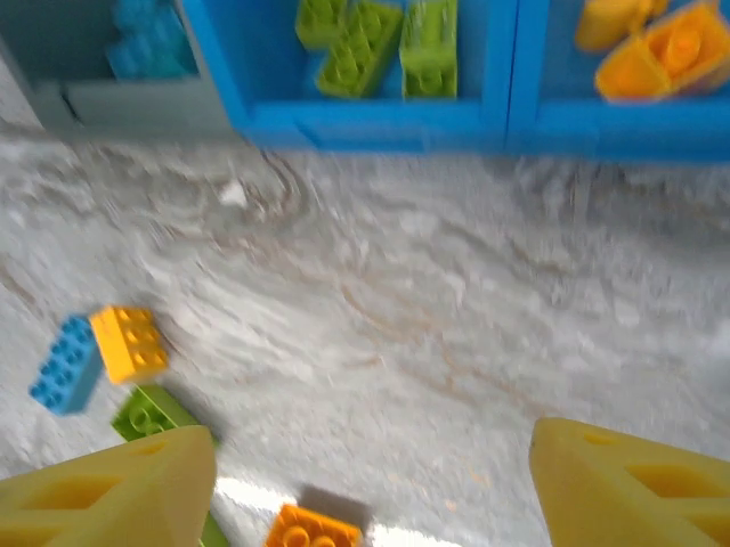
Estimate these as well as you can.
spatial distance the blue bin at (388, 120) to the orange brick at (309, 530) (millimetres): 225
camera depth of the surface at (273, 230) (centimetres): 29.9
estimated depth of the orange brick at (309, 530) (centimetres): 24.3
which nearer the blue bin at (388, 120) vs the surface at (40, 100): blue bin at (388, 120)
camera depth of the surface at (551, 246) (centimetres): 25.2
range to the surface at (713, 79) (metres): 0.218
